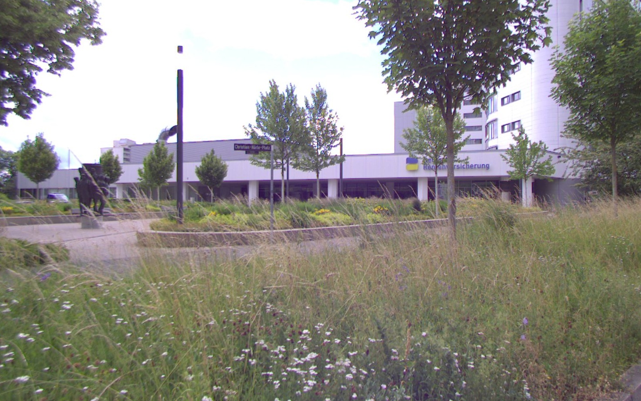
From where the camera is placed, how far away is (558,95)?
12.9 metres

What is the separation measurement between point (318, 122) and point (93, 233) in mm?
12235

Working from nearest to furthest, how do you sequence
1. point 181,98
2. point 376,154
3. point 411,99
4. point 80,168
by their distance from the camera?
point 411,99 → point 181,98 → point 80,168 → point 376,154

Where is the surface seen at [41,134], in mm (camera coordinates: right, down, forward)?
(-20806, -4762, 32504)

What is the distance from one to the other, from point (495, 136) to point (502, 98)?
15.2 feet

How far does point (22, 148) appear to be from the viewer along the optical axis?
31595 mm

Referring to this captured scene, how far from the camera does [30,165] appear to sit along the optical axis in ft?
103

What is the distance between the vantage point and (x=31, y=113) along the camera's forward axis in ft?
40.0

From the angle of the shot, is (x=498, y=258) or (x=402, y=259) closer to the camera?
(x=498, y=258)

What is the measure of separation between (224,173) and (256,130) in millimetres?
22922

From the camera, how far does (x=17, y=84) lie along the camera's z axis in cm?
1154

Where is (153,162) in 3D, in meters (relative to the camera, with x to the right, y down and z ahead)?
(-13.51, -2.99, 35.18)

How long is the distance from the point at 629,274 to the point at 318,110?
768 inches

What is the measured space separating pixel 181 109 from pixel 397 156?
32.4 meters

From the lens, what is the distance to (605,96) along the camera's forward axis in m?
11.2

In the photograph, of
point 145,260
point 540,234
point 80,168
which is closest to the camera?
point 145,260

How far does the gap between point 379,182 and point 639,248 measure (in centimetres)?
5000

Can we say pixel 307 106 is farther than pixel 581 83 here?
Yes

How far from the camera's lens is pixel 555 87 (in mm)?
12729

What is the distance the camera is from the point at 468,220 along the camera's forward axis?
9809mm

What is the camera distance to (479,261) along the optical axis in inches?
248

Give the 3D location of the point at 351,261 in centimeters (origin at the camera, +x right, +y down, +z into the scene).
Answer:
(51, 97, 715)

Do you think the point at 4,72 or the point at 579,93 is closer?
the point at 4,72
